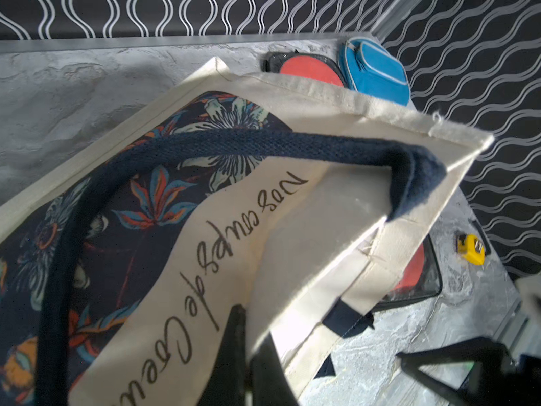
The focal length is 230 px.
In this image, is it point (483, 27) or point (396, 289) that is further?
point (483, 27)

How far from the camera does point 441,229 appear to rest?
0.539 meters

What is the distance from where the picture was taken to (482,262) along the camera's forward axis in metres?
0.542

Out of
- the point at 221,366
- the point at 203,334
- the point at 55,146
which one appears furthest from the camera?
the point at 55,146

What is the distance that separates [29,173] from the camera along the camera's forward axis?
0.240 meters

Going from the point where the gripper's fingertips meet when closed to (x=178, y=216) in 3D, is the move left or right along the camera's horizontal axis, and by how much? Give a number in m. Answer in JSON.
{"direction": "left", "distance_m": 0.052}

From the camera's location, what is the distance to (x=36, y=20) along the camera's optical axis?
278 mm

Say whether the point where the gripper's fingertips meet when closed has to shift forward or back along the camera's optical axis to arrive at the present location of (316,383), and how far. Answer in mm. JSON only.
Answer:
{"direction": "forward", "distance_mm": 235}

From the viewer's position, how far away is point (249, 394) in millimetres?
62

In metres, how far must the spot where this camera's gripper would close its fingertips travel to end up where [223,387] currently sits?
0.038

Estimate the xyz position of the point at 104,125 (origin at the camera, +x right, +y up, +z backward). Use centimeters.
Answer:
(-22.6, 10.0, -28.6)

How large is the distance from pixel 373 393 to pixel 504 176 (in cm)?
56.8

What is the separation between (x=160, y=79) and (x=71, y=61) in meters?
0.116

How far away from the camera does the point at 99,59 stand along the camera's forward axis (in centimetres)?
30.4

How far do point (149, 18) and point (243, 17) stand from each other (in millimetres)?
179

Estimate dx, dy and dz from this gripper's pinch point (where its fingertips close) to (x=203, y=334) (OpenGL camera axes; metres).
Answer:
(-0.025, -0.014, -0.015)

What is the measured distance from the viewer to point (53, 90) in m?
0.270

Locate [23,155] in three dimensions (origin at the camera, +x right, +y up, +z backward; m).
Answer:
(-0.293, 0.052, -0.241)

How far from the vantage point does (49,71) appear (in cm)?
27.3

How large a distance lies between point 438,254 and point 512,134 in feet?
1.041

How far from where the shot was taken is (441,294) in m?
0.483

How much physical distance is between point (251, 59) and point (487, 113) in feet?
1.895

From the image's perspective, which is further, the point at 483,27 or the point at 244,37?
the point at 483,27

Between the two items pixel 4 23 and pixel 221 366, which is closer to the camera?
pixel 221 366

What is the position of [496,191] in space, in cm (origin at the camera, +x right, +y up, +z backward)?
(55.6, 2.9, -61.2)

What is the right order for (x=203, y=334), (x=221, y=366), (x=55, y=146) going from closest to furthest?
1. (x=221, y=366)
2. (x=203, y=334)
3. (x=55, y=146)
